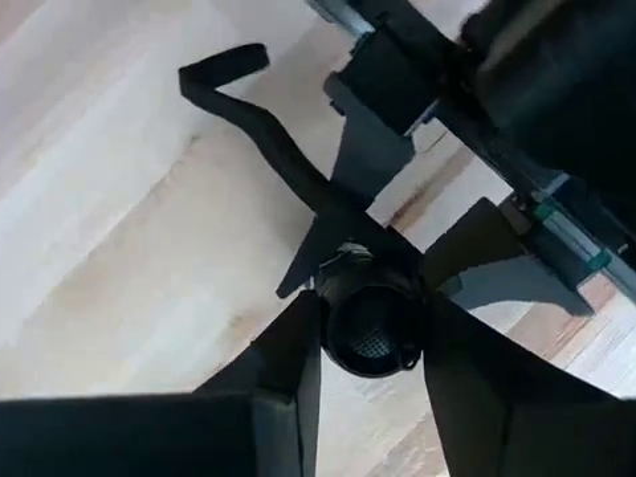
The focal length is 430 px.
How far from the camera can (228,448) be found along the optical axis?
1.50 inches

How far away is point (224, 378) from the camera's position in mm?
65

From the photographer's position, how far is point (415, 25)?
0.113m

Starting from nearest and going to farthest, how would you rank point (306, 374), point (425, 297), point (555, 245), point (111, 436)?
1. point (111, 436)
2. point (306, 374)
3. point (425, 297)
4. point (555, 245)

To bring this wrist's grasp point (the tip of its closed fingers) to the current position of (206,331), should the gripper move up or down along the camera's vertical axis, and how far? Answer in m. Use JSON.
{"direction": "down", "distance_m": 0.028}

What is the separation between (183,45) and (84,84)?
50 millimetres

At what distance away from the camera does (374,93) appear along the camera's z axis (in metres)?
0.117

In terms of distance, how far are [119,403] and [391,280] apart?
7.7 centimetres

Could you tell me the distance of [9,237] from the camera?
0.685 feet

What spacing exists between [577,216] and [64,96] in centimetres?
22.2

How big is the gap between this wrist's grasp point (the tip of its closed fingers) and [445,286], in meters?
0.047

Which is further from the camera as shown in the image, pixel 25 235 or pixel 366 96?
pixel 25 235

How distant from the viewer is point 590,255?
0.423 ft

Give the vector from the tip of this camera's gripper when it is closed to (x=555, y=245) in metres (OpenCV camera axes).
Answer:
(0.060, -0.017, 0.023)

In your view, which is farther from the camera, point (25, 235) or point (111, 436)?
point (25, 235)

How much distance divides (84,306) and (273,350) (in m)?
0.177

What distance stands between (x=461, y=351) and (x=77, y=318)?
0.202m

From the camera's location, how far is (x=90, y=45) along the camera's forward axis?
0.669ft

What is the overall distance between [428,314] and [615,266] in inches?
3.10

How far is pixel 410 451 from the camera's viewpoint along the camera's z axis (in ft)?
0.746

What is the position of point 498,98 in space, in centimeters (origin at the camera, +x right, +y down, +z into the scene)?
(3.0, -2.3, 6.9)

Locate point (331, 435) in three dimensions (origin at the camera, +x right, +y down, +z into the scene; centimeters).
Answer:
(0.8, 10.4, 22.4)

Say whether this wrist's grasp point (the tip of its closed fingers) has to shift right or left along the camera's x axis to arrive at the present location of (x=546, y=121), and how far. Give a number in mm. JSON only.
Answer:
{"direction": "right", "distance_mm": 21}

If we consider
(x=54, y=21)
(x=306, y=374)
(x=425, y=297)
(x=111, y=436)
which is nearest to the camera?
(x=111, y=436)

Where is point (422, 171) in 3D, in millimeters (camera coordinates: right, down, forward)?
(53, -34, 215)

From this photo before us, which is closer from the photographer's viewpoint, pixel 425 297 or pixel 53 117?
pixel 425 297

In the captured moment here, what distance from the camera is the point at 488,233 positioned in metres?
0.146
